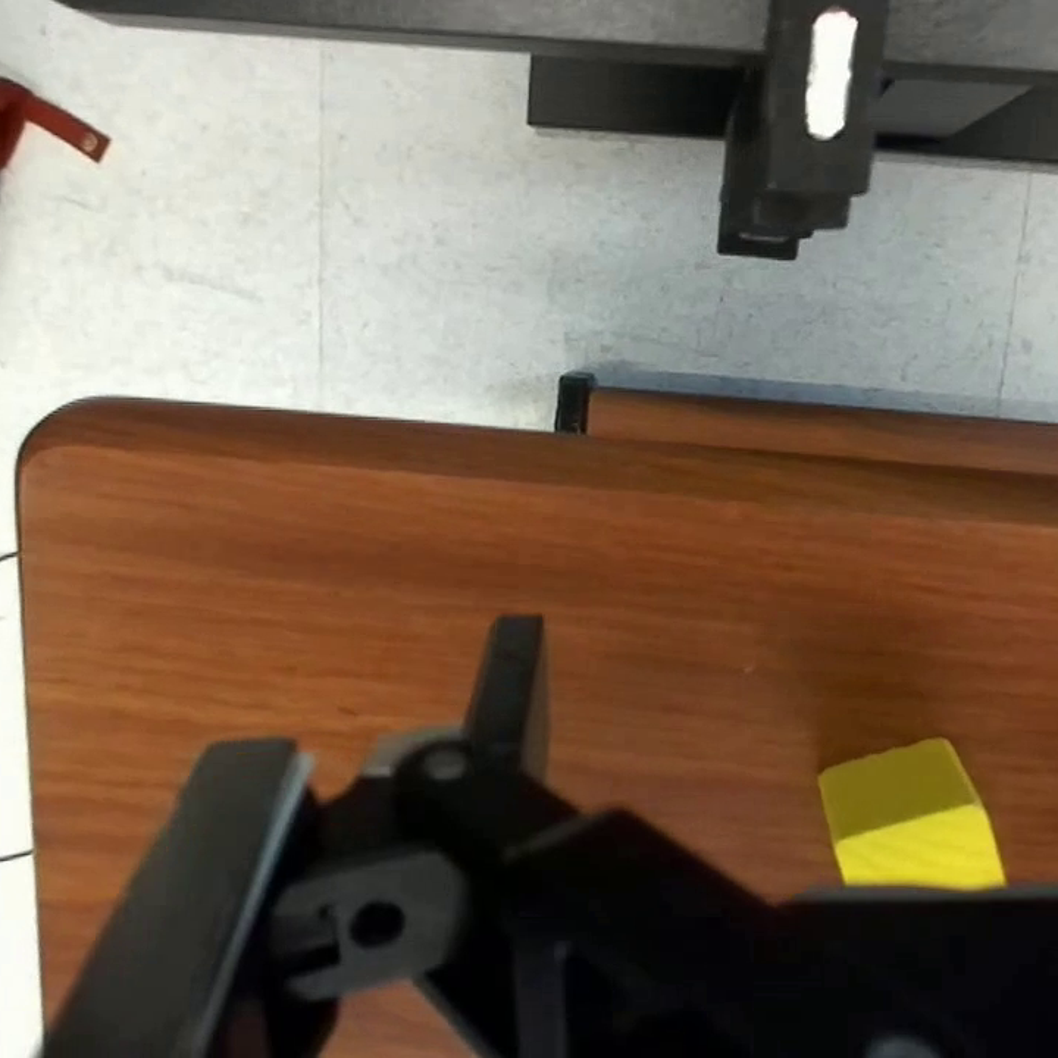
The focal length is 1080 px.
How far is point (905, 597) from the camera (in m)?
0.219
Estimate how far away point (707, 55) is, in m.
0.215
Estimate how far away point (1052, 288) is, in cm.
89.6
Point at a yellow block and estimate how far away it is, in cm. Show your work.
Pixel: (911, 832)
Edge pixels: (833, 847), (984, 807)
Size in the image = √((984 - 833)² + (847 - 807)²) = 156 px
Real size ≈ 2.7 cm
Depth = focal length × real size / size in the image = 1080 × 2.7 / 156 = 18.7 cm
